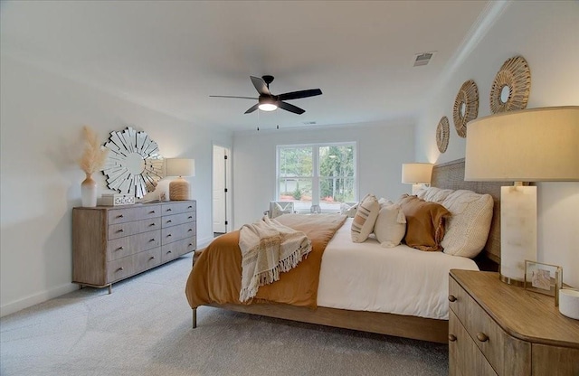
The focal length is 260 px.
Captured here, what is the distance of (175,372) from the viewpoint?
1.71 m

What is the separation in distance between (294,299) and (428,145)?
317cm

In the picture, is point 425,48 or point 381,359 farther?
point 425,48

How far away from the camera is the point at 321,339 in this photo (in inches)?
81.8

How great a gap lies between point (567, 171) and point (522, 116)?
252 mm

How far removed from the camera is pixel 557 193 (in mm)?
1295

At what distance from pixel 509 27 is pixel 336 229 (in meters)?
2.03

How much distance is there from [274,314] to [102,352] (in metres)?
1.27

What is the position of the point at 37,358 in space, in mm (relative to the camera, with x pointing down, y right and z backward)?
(1204, -1778, -1853)

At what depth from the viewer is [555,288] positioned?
1.07 meters

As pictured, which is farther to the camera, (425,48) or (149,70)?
(149,70)

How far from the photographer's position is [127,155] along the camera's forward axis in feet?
12.1

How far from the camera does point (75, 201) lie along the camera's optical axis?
3.09m

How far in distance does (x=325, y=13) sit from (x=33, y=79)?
300 cm

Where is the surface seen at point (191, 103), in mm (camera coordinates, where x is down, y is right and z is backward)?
(-1285, -1491, -3986)

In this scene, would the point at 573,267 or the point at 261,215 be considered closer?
the point at 573,267

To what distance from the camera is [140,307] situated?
2613 millimetres

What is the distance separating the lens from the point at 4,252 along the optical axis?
98.0 inches

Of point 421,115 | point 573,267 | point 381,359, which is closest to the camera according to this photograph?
point 573,267

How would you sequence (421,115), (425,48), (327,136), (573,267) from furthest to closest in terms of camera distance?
(327,136), (421,115), (425,48), (573,267)

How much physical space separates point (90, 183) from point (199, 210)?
7.42 feet

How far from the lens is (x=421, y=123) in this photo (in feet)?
14.6

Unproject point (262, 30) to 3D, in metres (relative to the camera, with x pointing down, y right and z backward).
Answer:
(-1.25, -0.21, -2.07)
